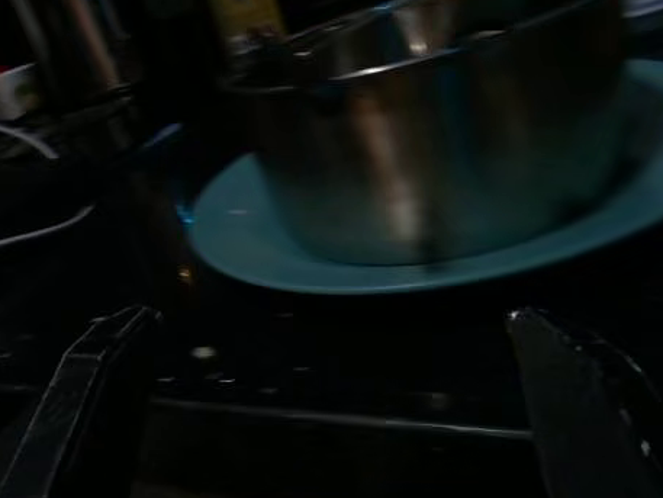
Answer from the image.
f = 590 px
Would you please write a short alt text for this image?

Metal pot on a teal plate, dimly lit

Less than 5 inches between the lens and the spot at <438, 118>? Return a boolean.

false

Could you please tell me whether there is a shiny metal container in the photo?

Yes, there is.

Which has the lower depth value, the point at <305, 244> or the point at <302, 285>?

point at <302, 285>

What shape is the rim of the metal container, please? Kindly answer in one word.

Round

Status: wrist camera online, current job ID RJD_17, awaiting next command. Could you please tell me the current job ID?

RJD_17

